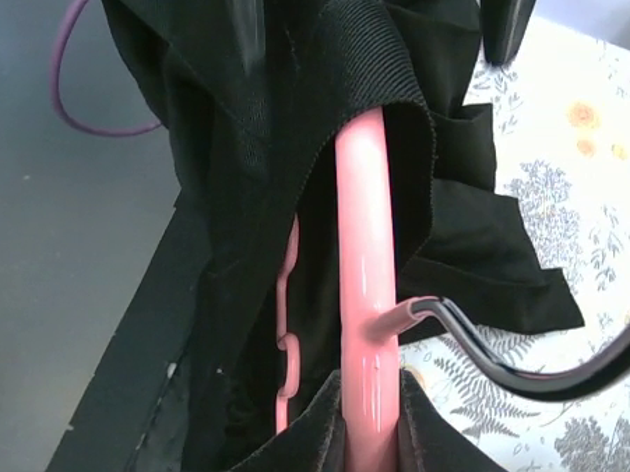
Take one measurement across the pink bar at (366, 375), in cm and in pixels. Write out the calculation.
True span ≈ 1.1 cm
Endpoints: (343, 375), (399, 375)
Span in pixels = 399 - 343 = 56 px
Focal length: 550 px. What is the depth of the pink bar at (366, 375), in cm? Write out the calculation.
Depth = focal length * true span / span in pixels = 550 * 1.1 / 56 = 10.8 cm
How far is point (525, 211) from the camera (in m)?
0.535
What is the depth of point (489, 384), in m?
0.467
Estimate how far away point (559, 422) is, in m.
0.465
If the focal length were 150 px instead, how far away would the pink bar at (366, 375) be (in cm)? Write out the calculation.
Depth = focal length * true span / span in pixels = 150 * 1.1 / 56 = 2.9 cm
